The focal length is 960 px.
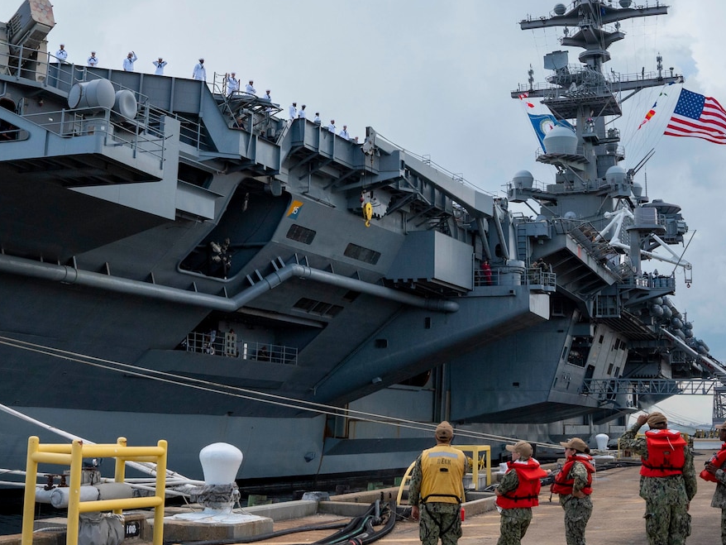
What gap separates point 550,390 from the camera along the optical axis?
31.1 meters

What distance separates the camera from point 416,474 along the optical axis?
707cm

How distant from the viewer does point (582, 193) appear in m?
39.9

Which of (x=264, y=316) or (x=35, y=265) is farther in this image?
(x=264, y=316)

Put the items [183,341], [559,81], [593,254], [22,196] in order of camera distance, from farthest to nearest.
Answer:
[559,81] > [593,254] > [183,341] > [22,196]

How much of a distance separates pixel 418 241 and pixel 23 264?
11.2 meters

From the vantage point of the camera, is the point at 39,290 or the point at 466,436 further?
the point at 466,436

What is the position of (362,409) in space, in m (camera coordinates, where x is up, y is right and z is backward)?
(-3.80, -0.01, -26.95)

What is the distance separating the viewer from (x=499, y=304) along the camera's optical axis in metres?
25.4

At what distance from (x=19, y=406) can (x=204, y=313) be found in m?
3.86

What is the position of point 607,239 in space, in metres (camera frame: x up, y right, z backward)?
(1.28, 9.39, -36.92)

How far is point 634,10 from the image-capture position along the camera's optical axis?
1592 inches

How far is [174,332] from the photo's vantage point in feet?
62.7

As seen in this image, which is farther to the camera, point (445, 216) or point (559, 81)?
point (559, 81)

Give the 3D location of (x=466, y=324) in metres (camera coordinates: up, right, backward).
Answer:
(-1.38, 2.76, -25.63)

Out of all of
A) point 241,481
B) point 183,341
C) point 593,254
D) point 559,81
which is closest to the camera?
point 183,341

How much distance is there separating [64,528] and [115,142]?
6.04 m

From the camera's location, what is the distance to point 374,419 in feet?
80.0

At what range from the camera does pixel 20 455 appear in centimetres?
1714

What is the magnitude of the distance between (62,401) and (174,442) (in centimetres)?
338

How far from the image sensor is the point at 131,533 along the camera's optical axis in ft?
26.5

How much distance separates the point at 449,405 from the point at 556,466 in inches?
315

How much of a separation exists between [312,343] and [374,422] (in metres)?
4.55
